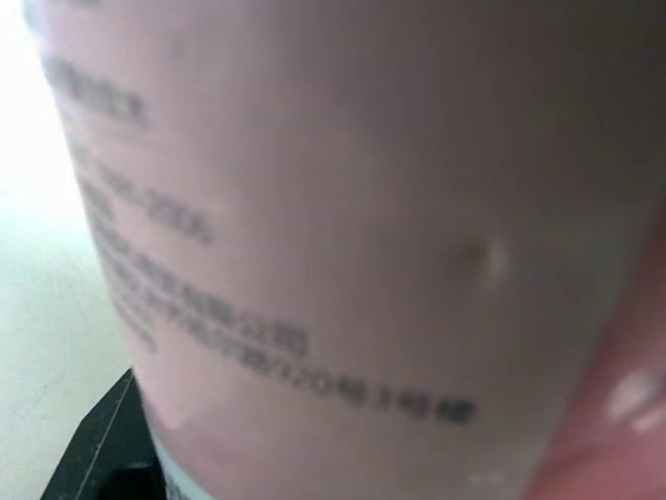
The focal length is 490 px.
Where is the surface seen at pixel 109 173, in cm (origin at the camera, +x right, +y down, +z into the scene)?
(-2.8, -1.0, 6.1)

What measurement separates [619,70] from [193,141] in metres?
0.04

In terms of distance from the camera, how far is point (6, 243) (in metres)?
0.14

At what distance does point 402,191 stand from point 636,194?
0.078ft

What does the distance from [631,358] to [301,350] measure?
38 millimetres

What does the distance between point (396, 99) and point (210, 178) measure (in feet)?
0.07

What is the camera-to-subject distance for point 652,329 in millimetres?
56

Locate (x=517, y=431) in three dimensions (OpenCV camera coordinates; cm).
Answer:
(2.1, 2.0, 5.4)

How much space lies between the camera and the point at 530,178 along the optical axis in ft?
0.15

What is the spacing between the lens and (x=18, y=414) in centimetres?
9.7

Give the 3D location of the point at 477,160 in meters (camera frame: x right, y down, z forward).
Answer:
(0.013, -0.008, 0.046)

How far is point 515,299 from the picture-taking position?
5.0cm

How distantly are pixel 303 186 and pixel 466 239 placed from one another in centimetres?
1.7

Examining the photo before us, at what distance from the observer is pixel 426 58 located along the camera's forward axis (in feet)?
0.14

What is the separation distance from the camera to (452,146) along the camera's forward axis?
0.04 m

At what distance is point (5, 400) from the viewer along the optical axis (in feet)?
0.33

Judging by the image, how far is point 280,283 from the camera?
52mm

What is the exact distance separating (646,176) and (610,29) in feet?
0.05
